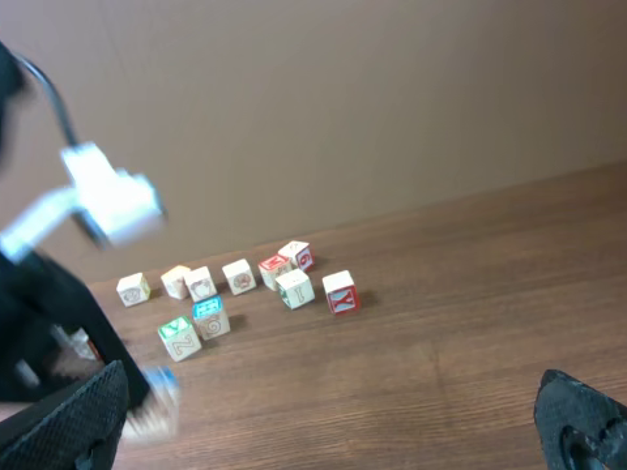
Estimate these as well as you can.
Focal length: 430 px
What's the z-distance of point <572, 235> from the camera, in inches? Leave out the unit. 17.8
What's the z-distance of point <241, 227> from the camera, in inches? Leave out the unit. 25.5
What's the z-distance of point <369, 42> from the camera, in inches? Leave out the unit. 21.1
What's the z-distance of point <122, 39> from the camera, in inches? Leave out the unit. 21.2
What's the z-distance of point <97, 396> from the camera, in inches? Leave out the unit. 3.4
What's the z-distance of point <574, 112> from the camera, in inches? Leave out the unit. 22.5
